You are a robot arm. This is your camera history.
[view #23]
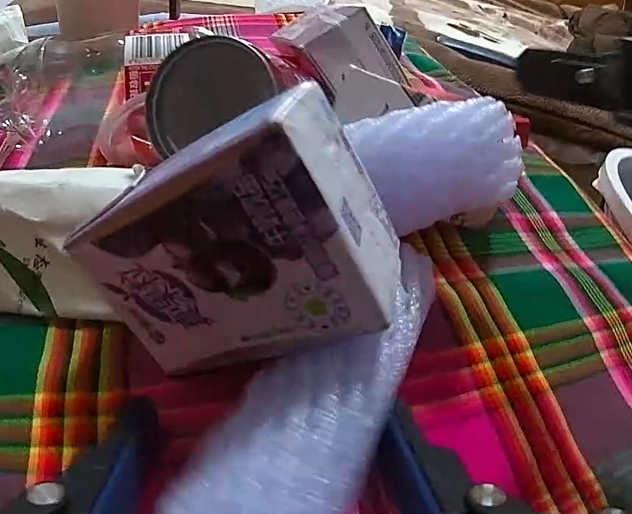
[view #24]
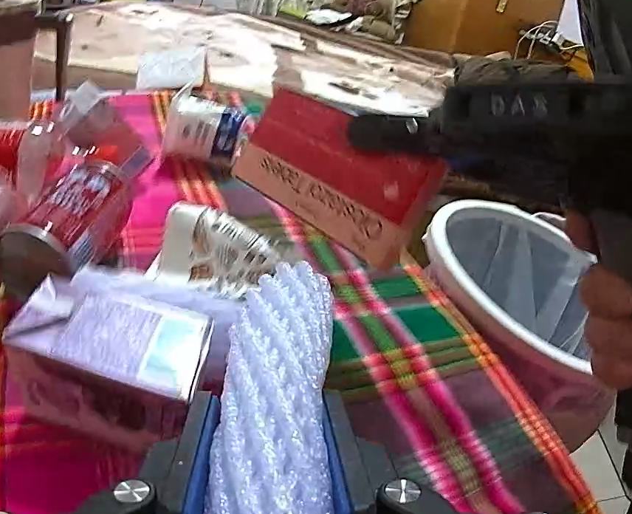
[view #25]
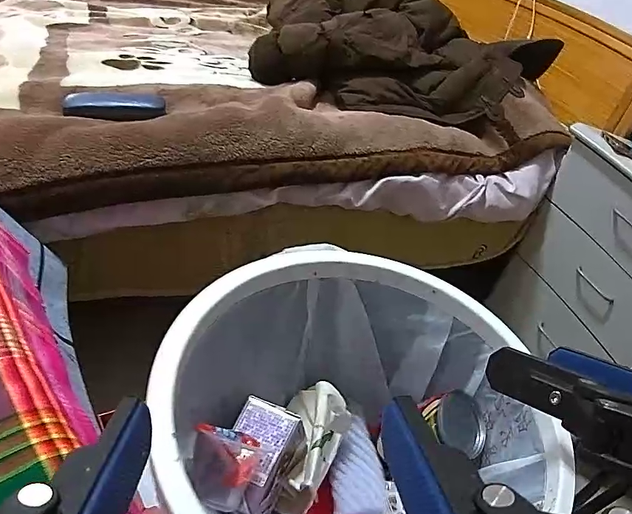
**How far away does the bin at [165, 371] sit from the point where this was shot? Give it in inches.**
7.8 inches

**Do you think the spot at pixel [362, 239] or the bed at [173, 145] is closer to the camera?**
the bed at [173, 145]

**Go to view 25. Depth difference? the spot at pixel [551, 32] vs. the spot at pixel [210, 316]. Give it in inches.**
32.2 inches

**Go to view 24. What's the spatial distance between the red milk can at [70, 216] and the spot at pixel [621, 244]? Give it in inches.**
9.1 inches

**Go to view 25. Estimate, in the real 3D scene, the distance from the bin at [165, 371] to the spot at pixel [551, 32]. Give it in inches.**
52.6 inches

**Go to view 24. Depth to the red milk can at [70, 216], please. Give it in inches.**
7.7 inches

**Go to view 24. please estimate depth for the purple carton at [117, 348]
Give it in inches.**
5.4 inches

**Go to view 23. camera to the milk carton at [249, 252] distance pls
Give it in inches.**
3.5 inches

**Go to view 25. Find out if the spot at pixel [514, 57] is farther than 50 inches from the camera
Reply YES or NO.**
NO

